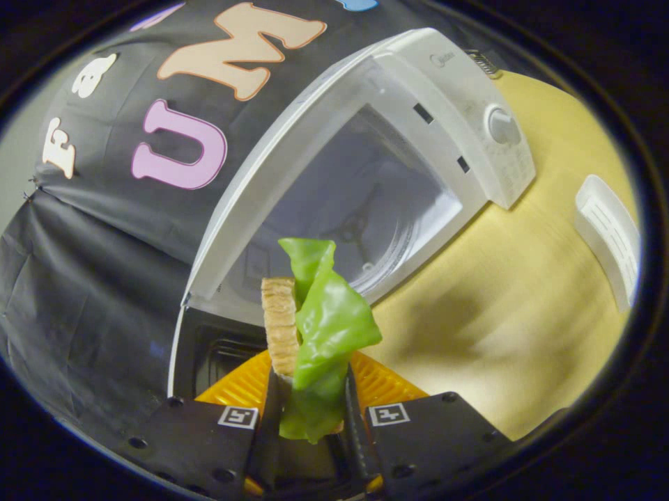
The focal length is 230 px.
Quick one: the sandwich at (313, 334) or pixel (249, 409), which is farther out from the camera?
My answer is the sandwich at (313, 334).
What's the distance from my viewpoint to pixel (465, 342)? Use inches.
Roughly 8.2 in from the viewpoint.
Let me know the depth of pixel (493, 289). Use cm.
Approximately 21.2 cm.
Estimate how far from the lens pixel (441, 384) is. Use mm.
Its depth is about 198 mm.
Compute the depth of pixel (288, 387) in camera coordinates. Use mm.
94 mm from the camera.
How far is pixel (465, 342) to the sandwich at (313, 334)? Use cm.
Somewhere around 21.3 cm.
